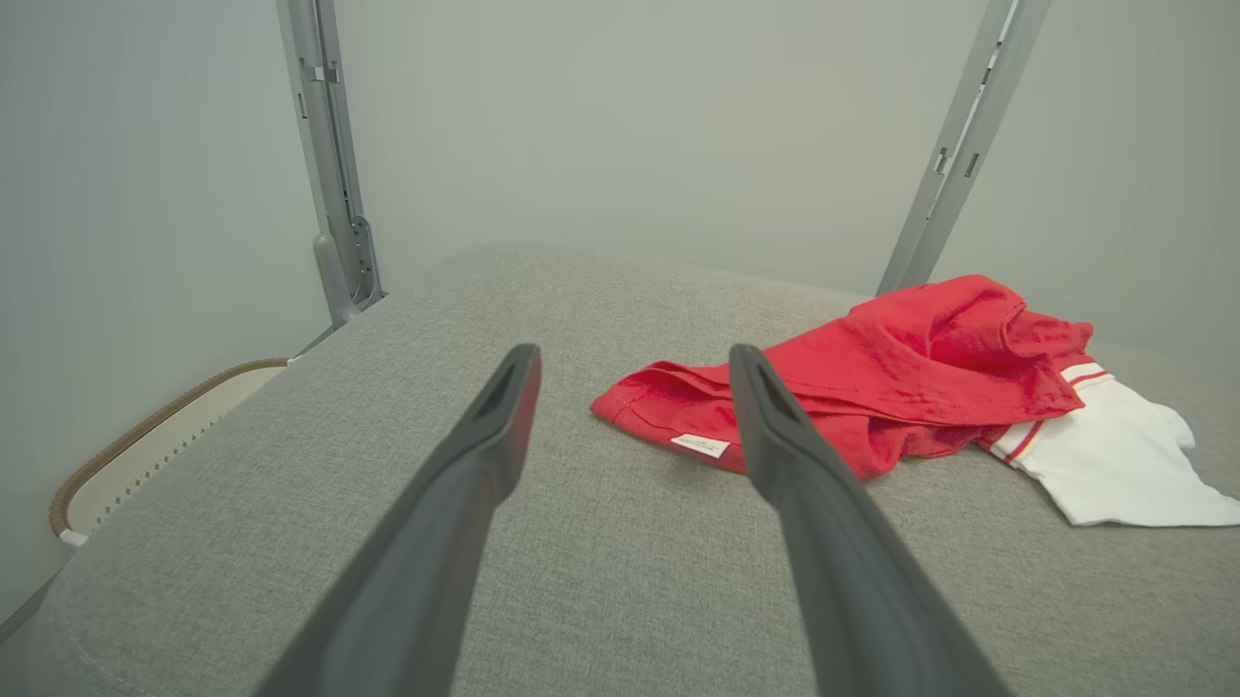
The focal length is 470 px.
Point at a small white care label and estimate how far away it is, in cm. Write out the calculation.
Position in the image: (708, 446)
Edges: (671, 439), (723, 450)
Span in pixels = √((723 − 671)² + (450 − 439)²) = 53 px
Actual span ≈ 2.9 cm
Depth = focal length × actual span / span in pixels = 470 × 2.9 / 53 = 25.7 cm
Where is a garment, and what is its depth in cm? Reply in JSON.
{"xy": [914, 376], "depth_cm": 29.6}
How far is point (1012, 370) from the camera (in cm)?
30.5
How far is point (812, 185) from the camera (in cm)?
74.7
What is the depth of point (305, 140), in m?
0.713
